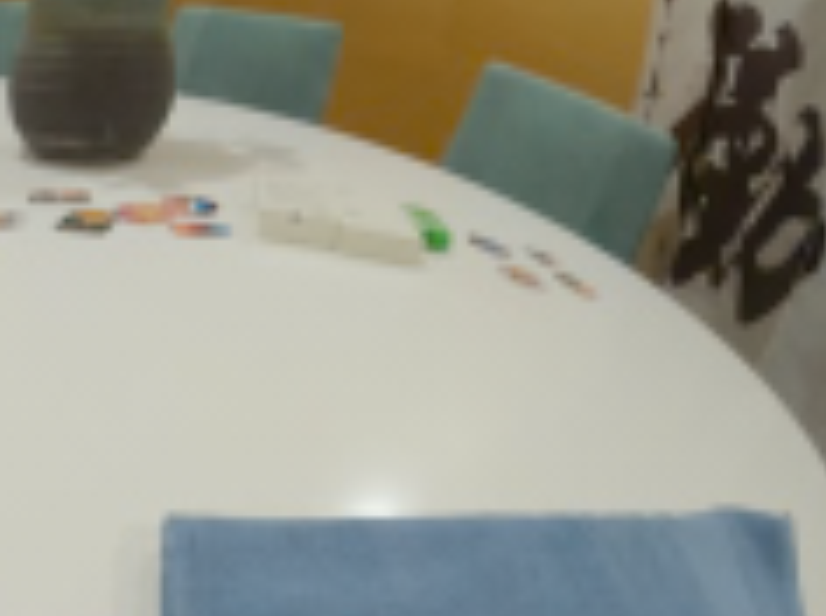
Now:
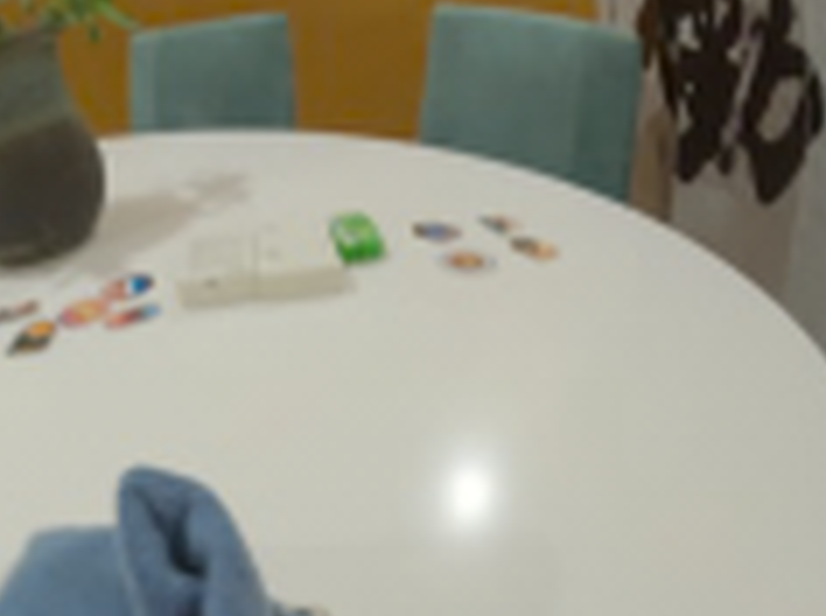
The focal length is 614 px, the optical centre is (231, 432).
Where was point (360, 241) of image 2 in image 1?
[429, 229]
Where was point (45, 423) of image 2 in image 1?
[109, 298]
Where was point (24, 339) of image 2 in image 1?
[74, 220]
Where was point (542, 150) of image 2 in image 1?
[556, 217]
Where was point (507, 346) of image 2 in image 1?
[570, 353]
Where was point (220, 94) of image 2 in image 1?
[254, 82]
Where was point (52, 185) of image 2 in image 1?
[130, 88]
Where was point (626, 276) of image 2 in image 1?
[654, 331]
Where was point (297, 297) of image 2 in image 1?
[371, 259]
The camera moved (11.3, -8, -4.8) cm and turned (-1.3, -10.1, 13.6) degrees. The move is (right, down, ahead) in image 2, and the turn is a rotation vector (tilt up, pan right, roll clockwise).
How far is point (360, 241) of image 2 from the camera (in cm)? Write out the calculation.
In image 1: (429, 229)
Lens distortion: too large to triangulate
Depth by eye ≈ 57.4 cm
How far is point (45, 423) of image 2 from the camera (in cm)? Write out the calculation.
In image 1: (109, 298)
Lens distortion: small
With the camera's turn undone = (109, 298) rotated by (1.3, 10.1, -13.6) degrees = (189, 306)
Parallax in x = 189 - 45 = 144 px
Pixels from centre = 189 - 231 = -42 px
Depth = (focal length × move right - pixels from centre × move ahead) / parallax = (614 × 11.3 - (-42) × (-4.8)) / 144 = (6938.2 - 201.6) / 144 = 6736.6 / 144 = 46.8 cm
